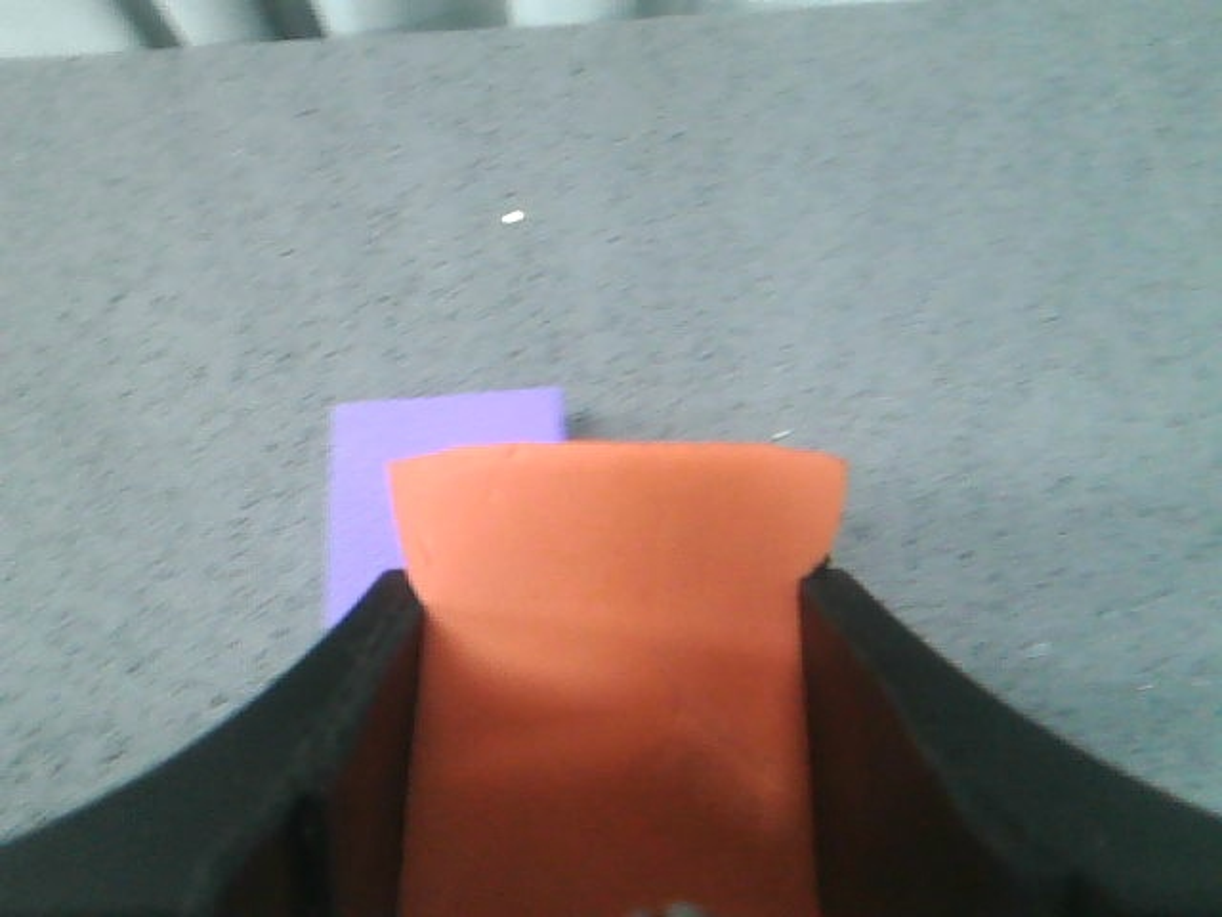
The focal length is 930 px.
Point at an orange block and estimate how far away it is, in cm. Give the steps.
Pixel: (608, 755)
Opposite edges: (421, 680), (800, 680)
Span in pixels = 800 − 421 = 379 px
Real span ≈ 4.3 cm
Distance from the camera = focal length × real span / span in pixels = 930 × 4.3 / 379 = 10.6 cm
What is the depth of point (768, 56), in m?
0.39
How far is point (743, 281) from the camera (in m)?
0.34
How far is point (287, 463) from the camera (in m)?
0.31
